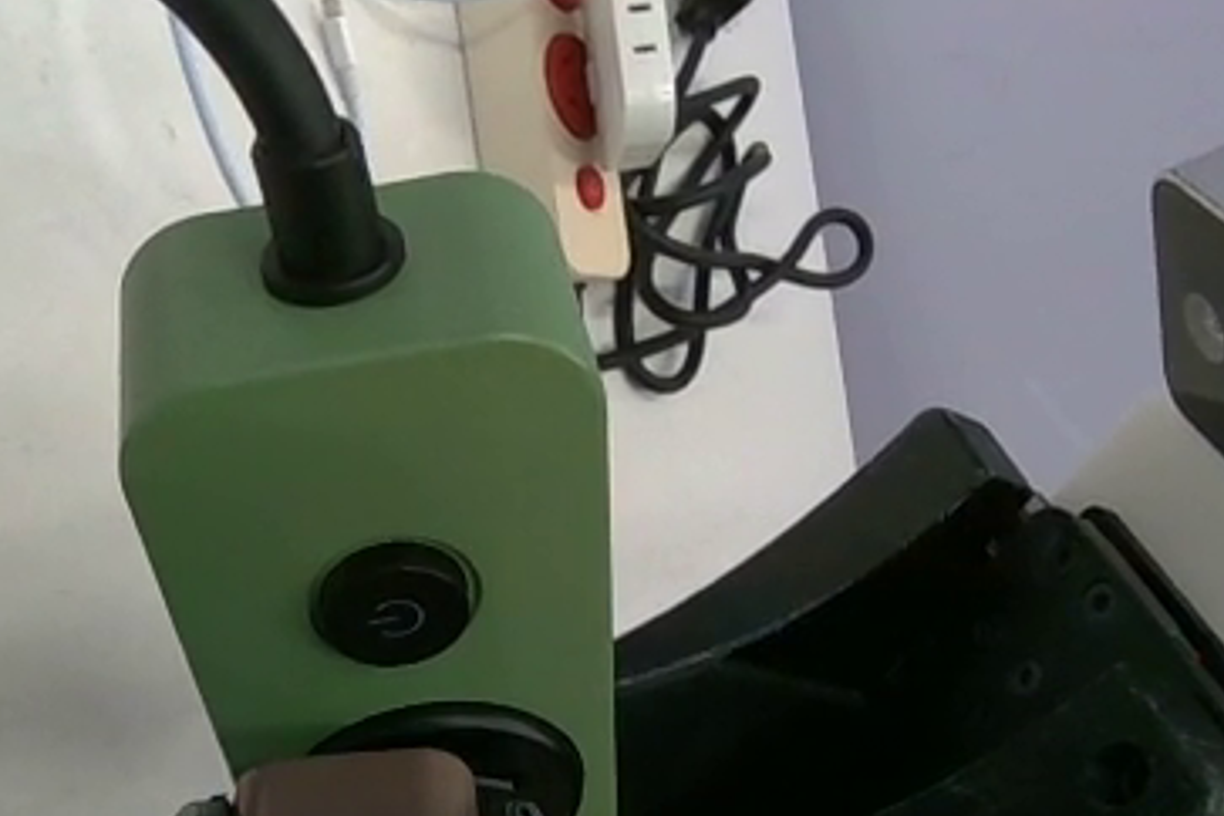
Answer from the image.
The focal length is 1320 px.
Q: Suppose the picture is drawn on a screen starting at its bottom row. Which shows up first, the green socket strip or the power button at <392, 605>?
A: The power button
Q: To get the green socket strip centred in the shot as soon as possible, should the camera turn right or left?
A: Left
